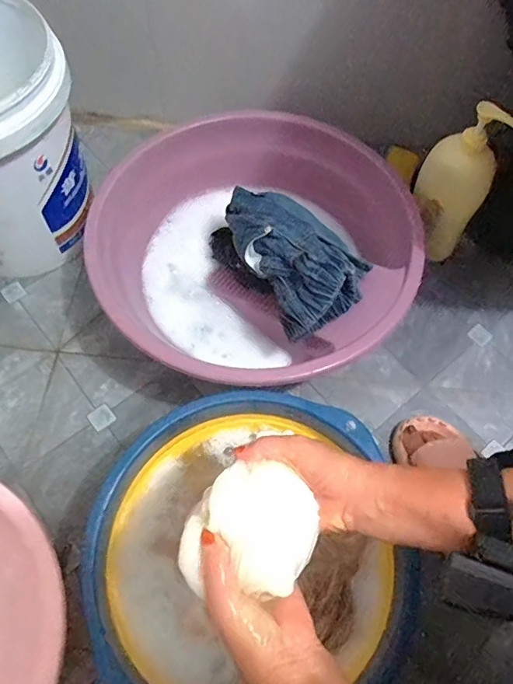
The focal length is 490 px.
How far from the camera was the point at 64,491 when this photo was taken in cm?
69.0

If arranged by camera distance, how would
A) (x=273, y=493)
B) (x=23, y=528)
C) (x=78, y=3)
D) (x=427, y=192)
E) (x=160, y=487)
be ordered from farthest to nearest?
(x=78, y=3) → (x=427, y=192) → (x=160, y=487) → (x=23, y=528) → (x=273, y=493)

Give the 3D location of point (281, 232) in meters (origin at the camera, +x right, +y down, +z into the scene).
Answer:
(0.035, -0.152, 0.681)

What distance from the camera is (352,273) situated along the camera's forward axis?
651 millimetres

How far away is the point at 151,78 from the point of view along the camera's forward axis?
104.8 cm

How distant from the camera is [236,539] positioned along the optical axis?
0.378 meters

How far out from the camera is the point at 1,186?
0.691 metres

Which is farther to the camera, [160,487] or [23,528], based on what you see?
[160,487]

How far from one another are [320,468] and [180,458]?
279 millimetres

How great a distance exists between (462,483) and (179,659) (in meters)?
0.376

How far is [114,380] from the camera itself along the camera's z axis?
2.580 ft

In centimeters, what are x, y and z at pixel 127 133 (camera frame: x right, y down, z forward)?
(-28.3, -45.9, 107.6)

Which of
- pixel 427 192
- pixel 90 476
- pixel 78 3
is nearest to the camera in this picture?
pixel 90 476

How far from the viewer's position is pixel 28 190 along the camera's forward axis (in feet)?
2.363

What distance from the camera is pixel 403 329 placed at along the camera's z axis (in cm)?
84.0

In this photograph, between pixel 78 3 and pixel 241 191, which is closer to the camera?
pixel 241 191

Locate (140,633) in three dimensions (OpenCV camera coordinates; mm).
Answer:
(-126, 317, 530)

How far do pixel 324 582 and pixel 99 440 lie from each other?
1.257 feet

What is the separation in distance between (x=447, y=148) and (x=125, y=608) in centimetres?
76.4

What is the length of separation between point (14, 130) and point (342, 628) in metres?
0.728

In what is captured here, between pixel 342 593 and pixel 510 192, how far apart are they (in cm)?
69.9

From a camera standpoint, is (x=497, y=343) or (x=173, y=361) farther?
(x=497, y=343)

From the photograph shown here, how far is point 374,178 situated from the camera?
0.807 meters
